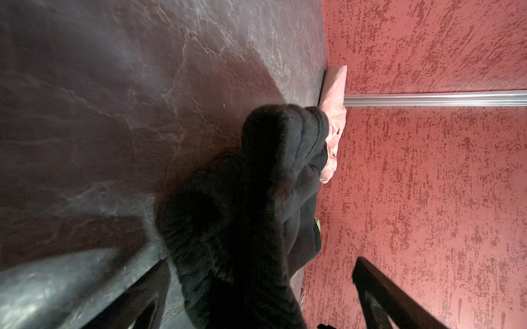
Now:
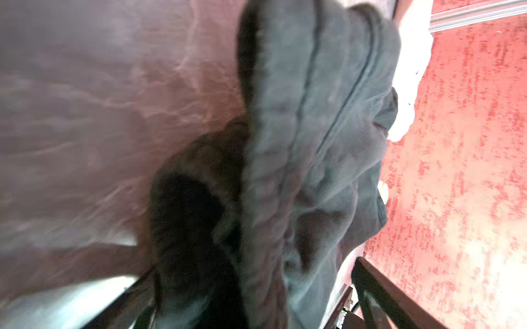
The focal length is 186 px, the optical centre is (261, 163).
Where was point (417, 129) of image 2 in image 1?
[340, 176]
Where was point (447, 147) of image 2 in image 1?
[360, 191]
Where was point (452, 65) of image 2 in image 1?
[359, 131]
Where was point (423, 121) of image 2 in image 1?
[344, 170]
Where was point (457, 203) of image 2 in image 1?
[369, 237]
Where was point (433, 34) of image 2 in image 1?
[346, 107]
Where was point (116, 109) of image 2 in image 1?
[106, 119]
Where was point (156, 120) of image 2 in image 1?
[138, 134]
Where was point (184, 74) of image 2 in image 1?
[167, 101]
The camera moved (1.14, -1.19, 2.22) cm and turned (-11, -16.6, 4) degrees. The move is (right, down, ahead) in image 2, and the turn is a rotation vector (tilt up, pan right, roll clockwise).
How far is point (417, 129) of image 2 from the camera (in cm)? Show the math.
Same point in image 1: (340, 176)
Lens distortion: small
Without the rotation = (340, 176) rotated by (11, 16.6, -4) degrees = (416, 130)
Disparity in x = 416 − 417 = -1 px, too small to triangulate
Depth ≈ 59.1 cm
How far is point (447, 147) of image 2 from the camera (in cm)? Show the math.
Same point in image 1: (360, 191)
Lens distortion: small
Without the rotation = (360, 191) rotated by (11, 16.6, -4) degrees = (444, 146)
Disparity in x = 444 − 447 = -3 px, too small to triangulate
Depth ≈ 54.7 cm
